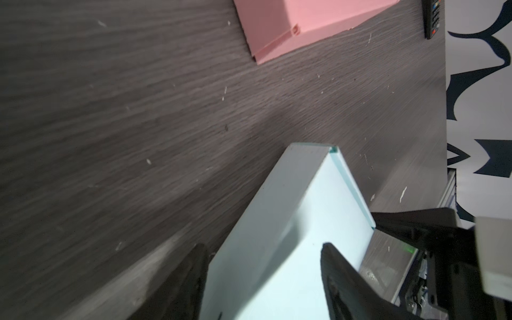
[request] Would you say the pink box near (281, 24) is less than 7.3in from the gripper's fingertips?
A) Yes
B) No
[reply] A
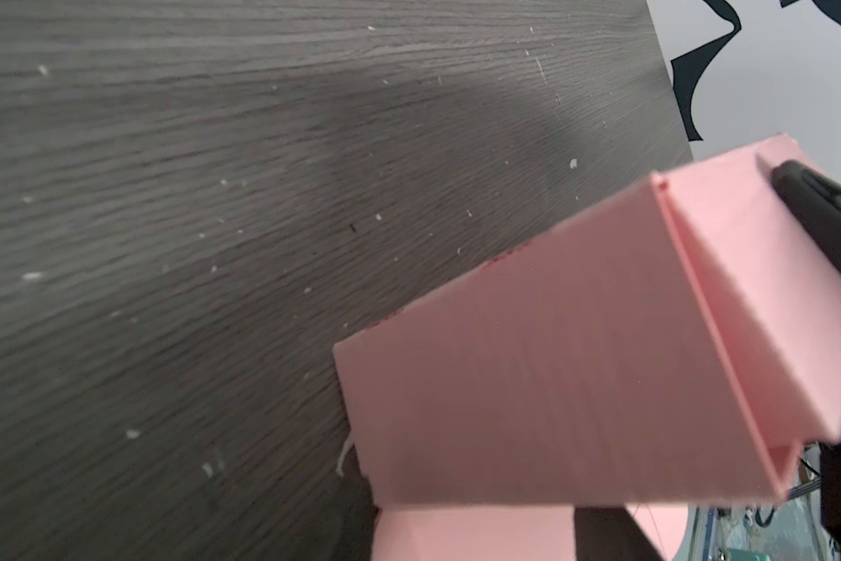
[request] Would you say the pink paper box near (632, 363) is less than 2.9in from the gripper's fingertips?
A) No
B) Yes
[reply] B
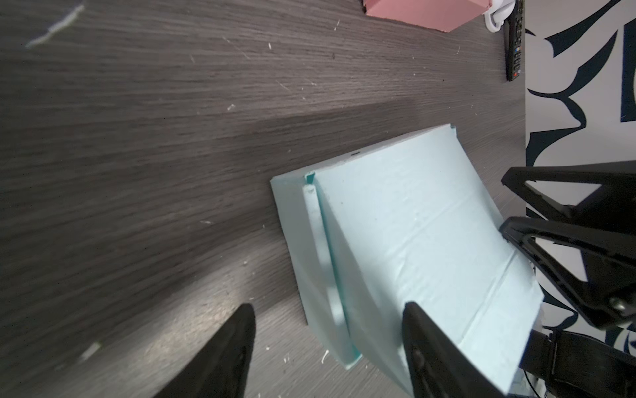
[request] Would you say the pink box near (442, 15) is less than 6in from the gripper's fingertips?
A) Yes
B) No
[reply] B
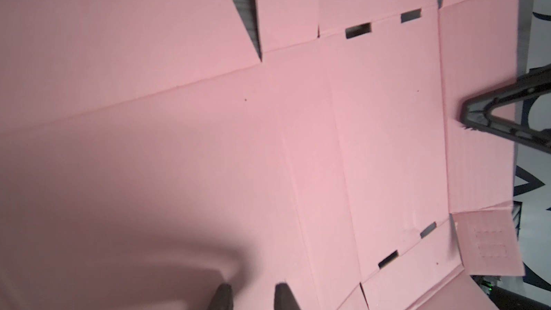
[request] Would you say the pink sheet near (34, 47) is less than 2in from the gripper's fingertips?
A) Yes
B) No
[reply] B
